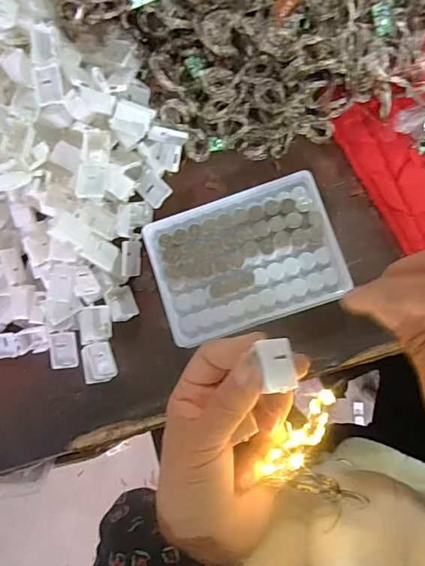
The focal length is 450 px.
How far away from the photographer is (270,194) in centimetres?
33.4

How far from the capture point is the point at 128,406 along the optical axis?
0.348 metres

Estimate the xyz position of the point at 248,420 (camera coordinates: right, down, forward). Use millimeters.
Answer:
(21, 80, 261)

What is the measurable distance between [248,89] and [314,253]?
131 millimetres

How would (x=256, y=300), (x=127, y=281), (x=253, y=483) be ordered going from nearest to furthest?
(x=253, y=483), (x=256, y=300), (x=127, y=281)

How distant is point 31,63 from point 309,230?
23.2 cm

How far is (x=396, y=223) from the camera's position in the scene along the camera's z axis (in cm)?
32.8

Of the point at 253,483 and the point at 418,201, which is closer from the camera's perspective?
the point at 253,483

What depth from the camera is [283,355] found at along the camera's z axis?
0.771 feet

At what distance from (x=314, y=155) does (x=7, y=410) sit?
31.6 centimetres

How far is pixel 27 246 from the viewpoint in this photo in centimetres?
32.9

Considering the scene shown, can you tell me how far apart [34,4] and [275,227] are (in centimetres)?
23.4

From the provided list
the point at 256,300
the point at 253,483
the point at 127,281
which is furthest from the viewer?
the point at 127,281

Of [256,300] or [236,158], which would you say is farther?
[236,158]

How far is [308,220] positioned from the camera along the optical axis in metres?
0.322

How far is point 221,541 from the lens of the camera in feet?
0.797

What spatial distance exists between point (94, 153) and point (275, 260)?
158mm

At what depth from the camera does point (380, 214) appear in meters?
0.334

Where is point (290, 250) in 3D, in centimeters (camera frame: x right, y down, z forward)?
(5.5, -2.3, 32.3)

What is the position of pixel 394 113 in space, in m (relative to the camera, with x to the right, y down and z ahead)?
(0.137, -0.128, 0.342)

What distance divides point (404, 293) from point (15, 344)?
0.958 ft

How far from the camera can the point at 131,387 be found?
1.145 ft
